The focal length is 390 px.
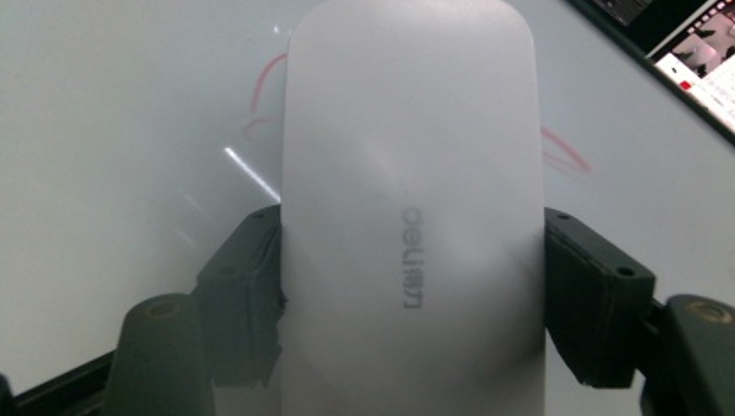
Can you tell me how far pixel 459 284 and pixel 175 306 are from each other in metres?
0.056

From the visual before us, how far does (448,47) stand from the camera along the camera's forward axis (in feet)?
0.291

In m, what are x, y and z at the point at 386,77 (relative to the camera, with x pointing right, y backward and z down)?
(0.004, -0.088, -0.030)

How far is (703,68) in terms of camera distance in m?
1.229

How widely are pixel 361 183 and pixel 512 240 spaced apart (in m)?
0.036

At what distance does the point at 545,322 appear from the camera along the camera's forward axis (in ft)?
0.287

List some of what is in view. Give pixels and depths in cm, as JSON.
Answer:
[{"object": "eraser", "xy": [407, 225], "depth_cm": 8.5}]

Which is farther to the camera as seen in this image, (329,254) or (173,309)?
(329,254)

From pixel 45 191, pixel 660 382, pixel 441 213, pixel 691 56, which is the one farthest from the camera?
pixel 691 56

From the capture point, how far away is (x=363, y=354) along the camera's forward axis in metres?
0.085

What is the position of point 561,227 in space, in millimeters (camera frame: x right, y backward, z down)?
(43, -85, 4)

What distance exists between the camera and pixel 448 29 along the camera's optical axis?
8.9 cm

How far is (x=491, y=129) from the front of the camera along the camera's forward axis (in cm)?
8.7

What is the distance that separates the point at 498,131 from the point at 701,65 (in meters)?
1.609

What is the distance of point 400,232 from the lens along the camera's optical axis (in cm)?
8.5

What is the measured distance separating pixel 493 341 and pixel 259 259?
5.3 centimetres

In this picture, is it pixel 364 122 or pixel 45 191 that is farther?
pixel 45 191

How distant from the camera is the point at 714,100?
1.242m
